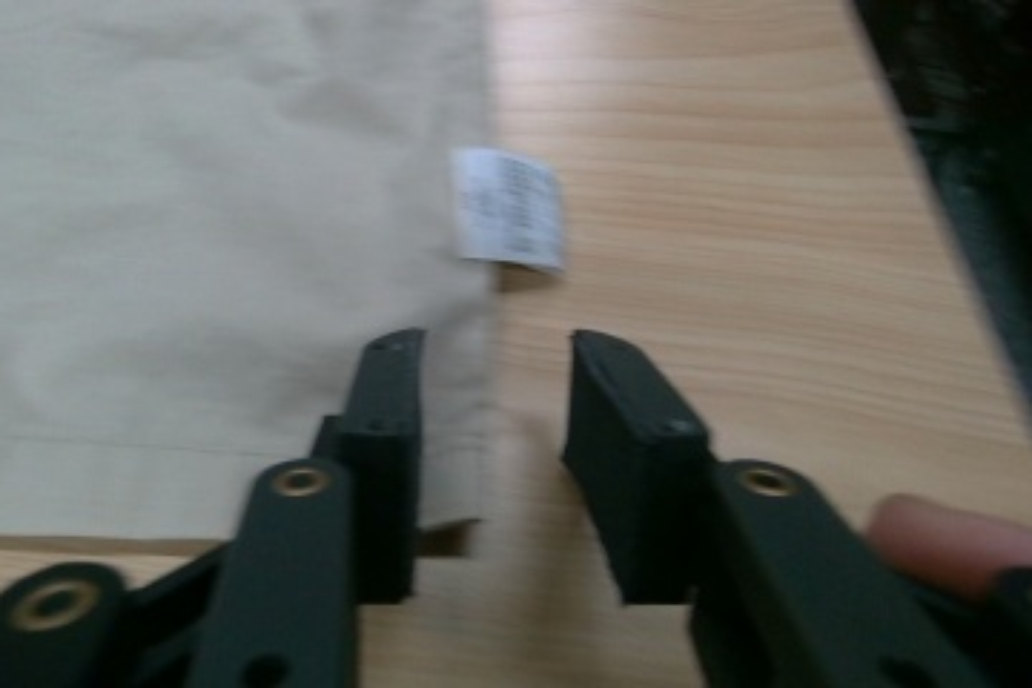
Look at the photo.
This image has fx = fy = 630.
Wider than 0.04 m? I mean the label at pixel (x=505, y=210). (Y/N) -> N
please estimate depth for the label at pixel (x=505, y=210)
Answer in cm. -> 14.1
